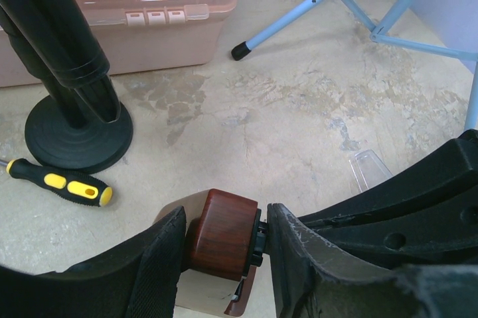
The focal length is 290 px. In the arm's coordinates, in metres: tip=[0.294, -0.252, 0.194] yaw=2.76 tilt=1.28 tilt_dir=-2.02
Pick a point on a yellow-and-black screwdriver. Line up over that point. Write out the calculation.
Yellow-and-black screwdriver: at (82, 189)
Spot straight below the gripper: (231, 209)
Offset right in the image ≈ -0.122 m
Offset up in the image ≈ 0.054 m
Image right, in the arm's axes = (cos(yaw), sin(yaw)) = (cos(2.76), sin(2.76)) = (-0.928, 0.372)
Image up, in the arm's axes = (-sin(yaw), cos(yaw)) = (-0.372, -0.928)
Move = offset right · image right + offset up · image up = -0.122 · (-0.928, 0.372) + 0.054 · (-0.372, -0.928) = (0.093, -0.095) m
Target = tip + move = (0.294, -0.252) + (0.093, -0.095) = (0.387, -0.347) m
Distance to move = √(0.093² + (-0.095)²) = 0.133 m
Lined up to begin with (within 0.02 m)? 0.133 ≥ 0.02, so no
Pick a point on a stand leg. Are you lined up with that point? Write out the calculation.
Stand leg: at (477, 79)
Spot straight below the gripper: (231, 209)
Offset right in the image ≈ 0.348 m
Offset up in the image ≈ 0.226 m
Image right, in the arm's axes = (cos(yaw), sin(yaw)) = (cos(2.76), sin(2.76)) = (-0.928, 0.372)
Image up, in the arm's axes = (-sin(yaw), cos(yaw)) = (-0.372, -0.928)
Move = offset right · image right + offset up · image up = 0.348 · (-0.928, 0.372) + 0.226 · (-0.372, -0.928) = (-0.407, -0.080) m
Target = tip + move = (0.294, -0.252) + (-0.407, -0.080) = (-0.113, -0.332) m
Distance to move = √((-0.407)² + (-0.080)²) = 0.415 m
Lined up (within 0.02 m)? 0.415 ≥ 0.02, so no
